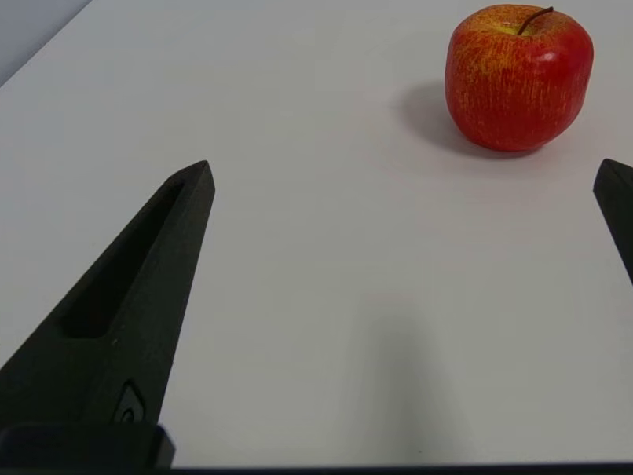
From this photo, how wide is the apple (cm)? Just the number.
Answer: 7.3
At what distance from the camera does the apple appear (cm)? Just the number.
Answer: 25.0
